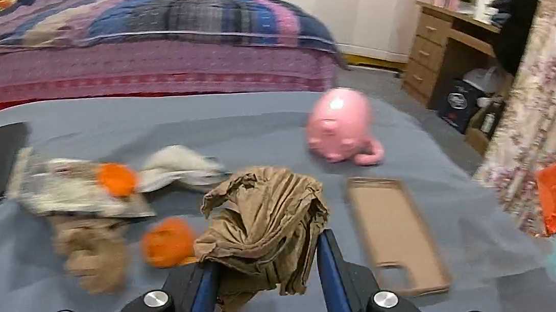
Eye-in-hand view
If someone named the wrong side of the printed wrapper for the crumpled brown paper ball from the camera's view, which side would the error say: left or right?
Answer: left
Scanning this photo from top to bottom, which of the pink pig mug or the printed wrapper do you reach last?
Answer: the printed wrapper
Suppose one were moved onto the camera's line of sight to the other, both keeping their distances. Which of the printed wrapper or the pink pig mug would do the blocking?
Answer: the printed wrapper
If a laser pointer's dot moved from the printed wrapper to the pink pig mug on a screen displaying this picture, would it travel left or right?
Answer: right
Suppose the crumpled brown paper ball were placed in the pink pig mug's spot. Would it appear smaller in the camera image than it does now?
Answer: yes
